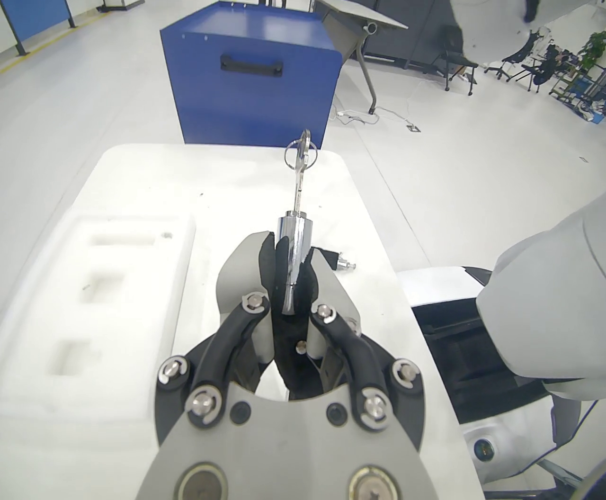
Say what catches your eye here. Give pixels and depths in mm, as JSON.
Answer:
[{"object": "blue cabinet", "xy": [251, 80], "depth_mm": 526}]

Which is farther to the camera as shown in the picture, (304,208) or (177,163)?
(177,163)

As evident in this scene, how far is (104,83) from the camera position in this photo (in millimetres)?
2022

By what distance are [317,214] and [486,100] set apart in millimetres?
4758

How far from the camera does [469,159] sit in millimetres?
2067

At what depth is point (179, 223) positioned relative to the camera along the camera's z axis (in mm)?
377

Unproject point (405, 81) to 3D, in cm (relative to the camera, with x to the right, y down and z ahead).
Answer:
(170.5, -252.7, 317.3)

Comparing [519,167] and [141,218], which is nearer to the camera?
[141,218]

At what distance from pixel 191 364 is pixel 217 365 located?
1.2 centimetres

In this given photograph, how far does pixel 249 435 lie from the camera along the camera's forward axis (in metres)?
0.05

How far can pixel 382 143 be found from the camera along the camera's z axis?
1.99 metres

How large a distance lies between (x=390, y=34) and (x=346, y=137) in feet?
8.78

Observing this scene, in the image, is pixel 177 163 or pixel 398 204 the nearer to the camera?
pixel 177 163

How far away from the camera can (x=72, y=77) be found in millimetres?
2061

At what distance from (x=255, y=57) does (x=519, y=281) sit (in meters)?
0.66

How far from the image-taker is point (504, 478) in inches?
17.57

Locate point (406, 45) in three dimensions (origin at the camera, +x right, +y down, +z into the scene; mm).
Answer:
(1792, -3198, 3246)

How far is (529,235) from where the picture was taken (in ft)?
5.12
